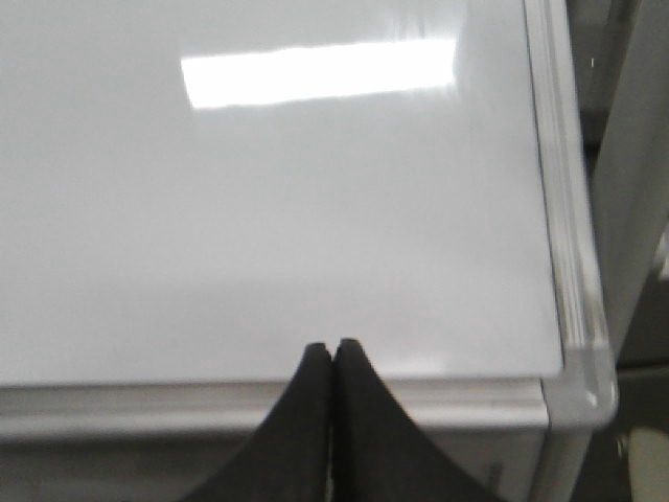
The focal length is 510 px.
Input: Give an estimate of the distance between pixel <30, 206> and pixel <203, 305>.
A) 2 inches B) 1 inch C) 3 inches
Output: C) 3 inches
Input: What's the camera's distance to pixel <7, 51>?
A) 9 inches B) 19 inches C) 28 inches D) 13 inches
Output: A) 9 inches
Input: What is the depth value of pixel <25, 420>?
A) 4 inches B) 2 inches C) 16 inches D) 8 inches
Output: D) 8 inches
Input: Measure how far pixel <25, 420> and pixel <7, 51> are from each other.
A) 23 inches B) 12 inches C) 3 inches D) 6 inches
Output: D) 6 inches
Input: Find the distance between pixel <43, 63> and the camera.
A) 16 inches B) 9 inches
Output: B) 9 inches
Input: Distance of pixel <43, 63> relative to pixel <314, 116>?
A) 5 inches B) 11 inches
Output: A) 5 inches
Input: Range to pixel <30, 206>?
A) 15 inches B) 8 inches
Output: B) 8 inches
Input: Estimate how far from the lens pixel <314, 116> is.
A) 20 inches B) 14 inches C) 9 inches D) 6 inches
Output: C) 9 inches
